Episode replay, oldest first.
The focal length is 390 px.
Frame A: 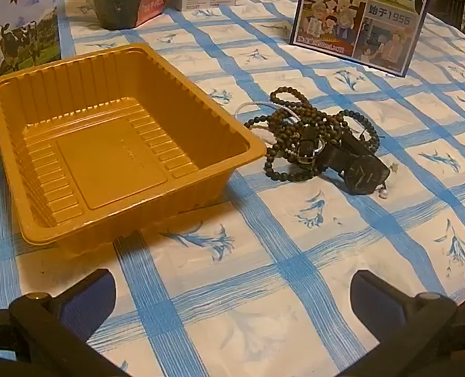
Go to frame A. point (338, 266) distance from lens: 13.3 inches
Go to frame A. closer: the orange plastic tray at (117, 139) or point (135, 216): Point (135, 216)
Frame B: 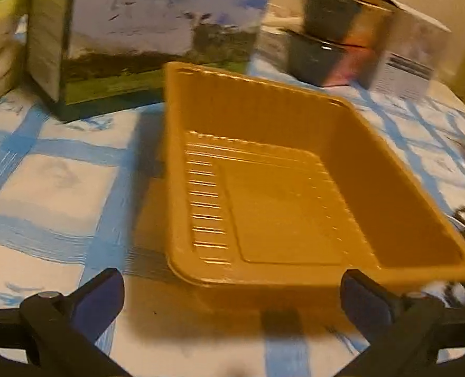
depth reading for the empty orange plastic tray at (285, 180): 15.1 inches
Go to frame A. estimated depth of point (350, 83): 24.0 inches
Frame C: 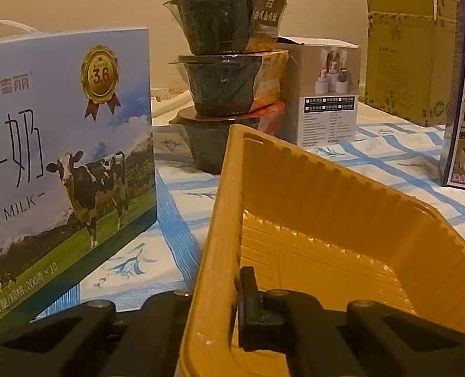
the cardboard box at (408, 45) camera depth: 35.0 inches
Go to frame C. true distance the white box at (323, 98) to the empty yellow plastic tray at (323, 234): 14.9 inches
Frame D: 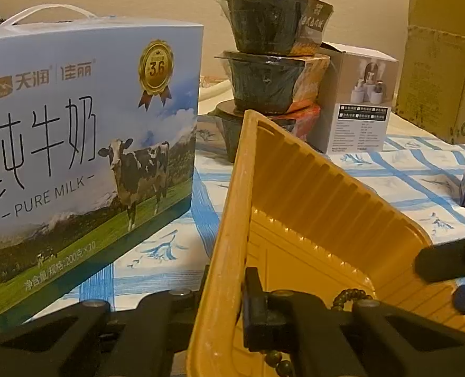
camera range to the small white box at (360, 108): 26.0 inches
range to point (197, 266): 13.8 inches
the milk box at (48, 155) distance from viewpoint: 9.6 inches
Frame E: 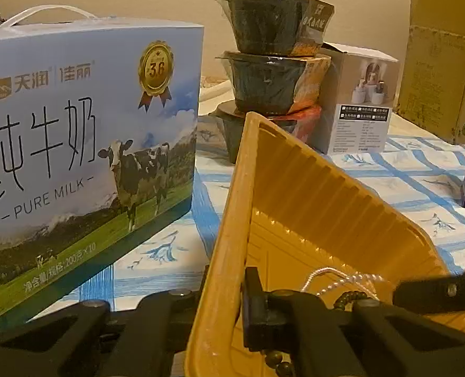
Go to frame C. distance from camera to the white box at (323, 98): 25.5 inches
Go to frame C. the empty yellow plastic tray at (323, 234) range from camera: 13.1 inches
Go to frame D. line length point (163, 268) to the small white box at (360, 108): 18.8 inches
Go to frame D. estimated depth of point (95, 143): 11.0 inches
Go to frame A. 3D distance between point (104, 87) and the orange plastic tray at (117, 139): 3.6 inches
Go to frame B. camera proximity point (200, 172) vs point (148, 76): Point (200, 172)
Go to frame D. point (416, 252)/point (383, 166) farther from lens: Point (383, 166)
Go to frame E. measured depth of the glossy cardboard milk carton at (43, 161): 9.4 inches
